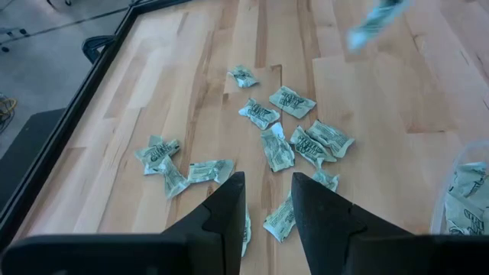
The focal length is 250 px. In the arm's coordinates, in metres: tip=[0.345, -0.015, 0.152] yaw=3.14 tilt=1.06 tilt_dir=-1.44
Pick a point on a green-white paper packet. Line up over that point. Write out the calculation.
Green-white paper packet: pixel (286, 99)
Spot straight below the gripper: (297, 262)
Offset right in the image: about 0.012 m (measured in the arm's xy plane; from this camera angle, the point appears left of the landing spot)
Offset up in the image: about 0.190 m
Image right, in the arm's axes = (cos(yaw), sin(yaw)) = (cos(3.14), sin(3.14)) = (-1.000, 0.002)
Image up, in the arm's axes = (-sin(yaw), cos(yaw)) = (-0.002, -1.000)
Move = offset right * image right + offset up * image up = 0.012 * (-1.000, 0.002) + 0.190 * (-0.002, -1.000) = (-0.012, -0.190) m
Goal = tip + move = (0.345, -0.015) + (-0.012, -0.190) = (0.333, -0.205) m
Distance to move = sqrt((-0.012)^2 + (-0.190)^2) = 0.190 m
Already lined up (within 0.02 m)? 0.190 >= 0.02, so no
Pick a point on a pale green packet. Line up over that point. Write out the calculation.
Pale green packet: pixel (262, 115)
Spot straight below the gripper: (297, 262)
Offset right in the image: about -0.021 m
Offset up in the image: about 0.170 m
Image right, in the arm's axes = (cos(yaw), sin(yaw)) = (cos(3.14), sin(3.14)) = (-1.000, 0.002)
Image up, in the arm's axes = (-sin(yaw), cos(yaw)) = (-0.002, -1.000)
Move = offset right * image right + offset up * image up = -0.021 * (-1.000, 0.002) + 0.170 * (-0.002, -1.000) = (0.021, -0.170) m
Goal = tip + move = (0.345, -0.015) + (0.021, -0.170) = (0.366, -0.185) m
Distance to move = sqrt(0.021^2 + (-0.170)^2) = 0.171 m
Already lined up (within 0.02 m)? 0.171 >= 0.02, so no
